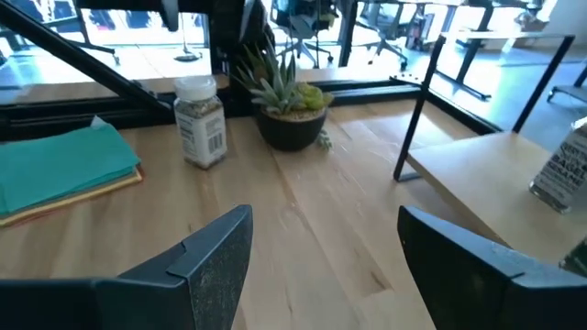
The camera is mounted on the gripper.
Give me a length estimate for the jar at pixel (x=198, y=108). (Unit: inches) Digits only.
4.3

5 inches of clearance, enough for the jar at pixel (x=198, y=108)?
yes

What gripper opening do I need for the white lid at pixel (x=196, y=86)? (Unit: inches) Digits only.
1.7

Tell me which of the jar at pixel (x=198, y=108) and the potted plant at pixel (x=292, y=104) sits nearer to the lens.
jar

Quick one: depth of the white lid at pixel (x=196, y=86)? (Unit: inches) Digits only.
12.4

